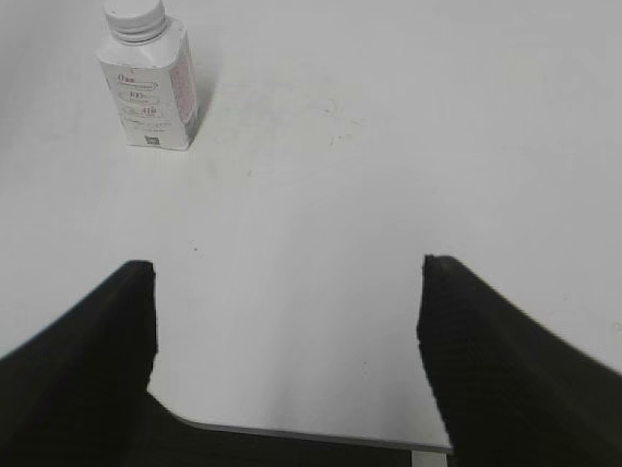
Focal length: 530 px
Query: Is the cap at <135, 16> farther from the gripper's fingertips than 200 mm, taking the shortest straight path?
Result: yes
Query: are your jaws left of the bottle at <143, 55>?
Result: no
